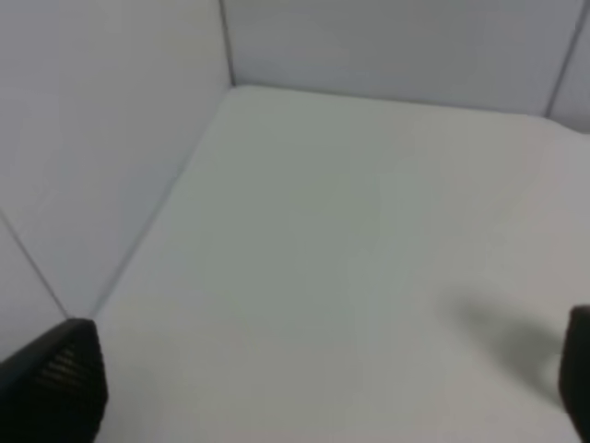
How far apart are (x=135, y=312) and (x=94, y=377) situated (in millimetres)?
400

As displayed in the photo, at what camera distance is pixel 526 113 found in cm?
69.1

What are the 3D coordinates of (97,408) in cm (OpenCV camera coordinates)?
(-4.3, 3.9, 11.9)

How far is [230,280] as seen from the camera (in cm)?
52.8

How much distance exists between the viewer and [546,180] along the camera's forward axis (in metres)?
0.621

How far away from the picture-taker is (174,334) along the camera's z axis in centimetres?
48.3

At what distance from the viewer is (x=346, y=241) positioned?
55.9cm

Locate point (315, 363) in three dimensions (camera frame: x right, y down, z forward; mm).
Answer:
(13, 113, 459)

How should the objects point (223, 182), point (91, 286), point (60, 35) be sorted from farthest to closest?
point (223, 182)
point (91, 286)
point (60, 35)

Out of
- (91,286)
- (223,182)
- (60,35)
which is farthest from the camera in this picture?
(223,182)

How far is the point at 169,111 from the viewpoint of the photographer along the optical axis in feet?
2.026

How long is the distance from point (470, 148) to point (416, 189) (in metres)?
0.108

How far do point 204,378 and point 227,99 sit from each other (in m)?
0.438

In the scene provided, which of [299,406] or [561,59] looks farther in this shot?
[561,59]

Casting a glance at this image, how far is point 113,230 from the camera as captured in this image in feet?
1.776

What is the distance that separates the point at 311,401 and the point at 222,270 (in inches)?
6.30

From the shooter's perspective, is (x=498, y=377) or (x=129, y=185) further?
(x=129, y=185)

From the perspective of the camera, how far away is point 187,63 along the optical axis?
0.645 metres

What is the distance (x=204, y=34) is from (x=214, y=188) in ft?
0.645

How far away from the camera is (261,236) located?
1.863ft

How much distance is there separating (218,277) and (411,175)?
9.90 inches

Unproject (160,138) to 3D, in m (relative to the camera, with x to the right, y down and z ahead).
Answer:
(-0.151, -0.093, 0.607)

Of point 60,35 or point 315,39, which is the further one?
point 315,39
